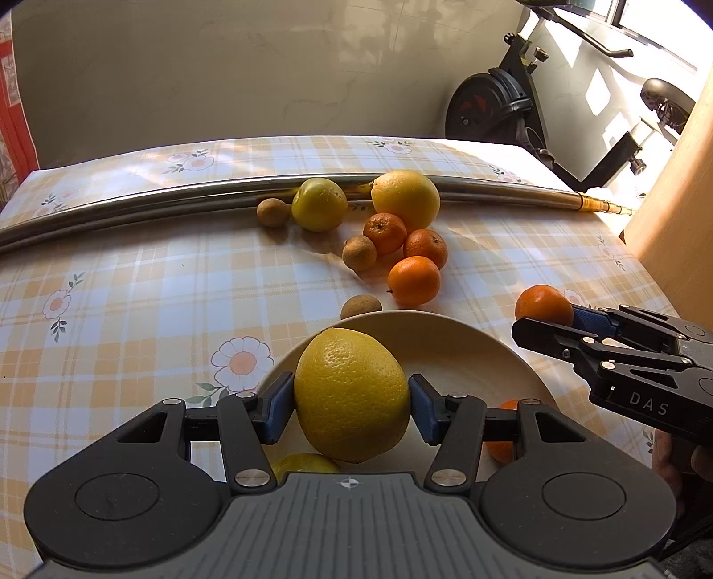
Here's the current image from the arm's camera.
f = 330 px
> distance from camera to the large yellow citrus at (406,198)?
27.2 centimeters
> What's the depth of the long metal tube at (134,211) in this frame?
24.9 centimeters
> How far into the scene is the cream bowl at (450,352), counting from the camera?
21.4 centimeters
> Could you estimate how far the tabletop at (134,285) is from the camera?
21.8 centimeters
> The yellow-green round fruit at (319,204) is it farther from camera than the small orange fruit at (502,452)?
Yes
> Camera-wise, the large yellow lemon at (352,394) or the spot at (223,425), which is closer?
The spot at (223,425)
